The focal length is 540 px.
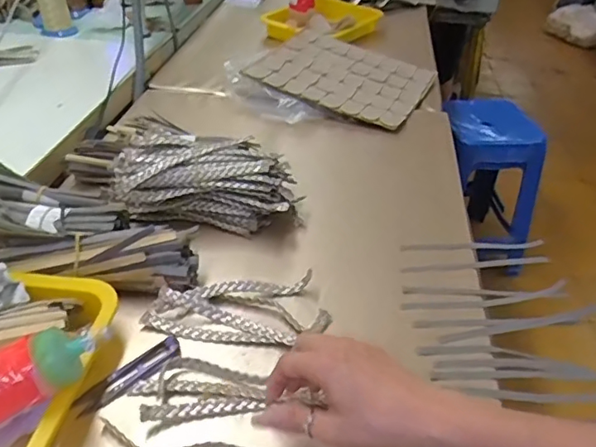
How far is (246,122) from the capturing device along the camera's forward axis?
860 millimetres

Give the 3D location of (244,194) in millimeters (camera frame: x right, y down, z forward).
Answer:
(-60, -33, 602)

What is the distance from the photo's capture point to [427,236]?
0.724 meters

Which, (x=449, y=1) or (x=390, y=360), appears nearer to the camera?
(x=390, y=360)

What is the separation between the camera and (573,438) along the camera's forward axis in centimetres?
34.4

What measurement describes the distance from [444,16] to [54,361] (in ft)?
6.189

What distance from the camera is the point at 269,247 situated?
61.2cm

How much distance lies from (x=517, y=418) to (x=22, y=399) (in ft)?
1.116

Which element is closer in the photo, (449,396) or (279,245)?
(449,396)

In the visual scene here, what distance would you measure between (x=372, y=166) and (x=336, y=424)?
0.489 m

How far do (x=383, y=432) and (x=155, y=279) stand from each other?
278mm

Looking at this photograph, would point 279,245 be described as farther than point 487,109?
No

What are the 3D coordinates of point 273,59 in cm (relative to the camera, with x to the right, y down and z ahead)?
(-4.2, -28.6, 93.6)

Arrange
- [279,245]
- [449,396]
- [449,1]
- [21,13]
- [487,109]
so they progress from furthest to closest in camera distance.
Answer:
1. [449,1]
2. [487,109]
3. [21,13]
4. [279,245]
5. [449,396]

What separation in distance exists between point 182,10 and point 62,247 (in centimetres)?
84.7

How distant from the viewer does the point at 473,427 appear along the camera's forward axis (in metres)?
0.355

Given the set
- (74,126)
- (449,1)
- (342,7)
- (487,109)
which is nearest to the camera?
(74,126)

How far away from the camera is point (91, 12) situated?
1.089 m

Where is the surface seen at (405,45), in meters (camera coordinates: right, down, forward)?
(0.232, -0.386, 1.164)

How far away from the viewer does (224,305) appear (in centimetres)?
53.4

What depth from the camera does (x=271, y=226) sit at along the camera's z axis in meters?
0.634

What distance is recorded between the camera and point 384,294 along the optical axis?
0.548m
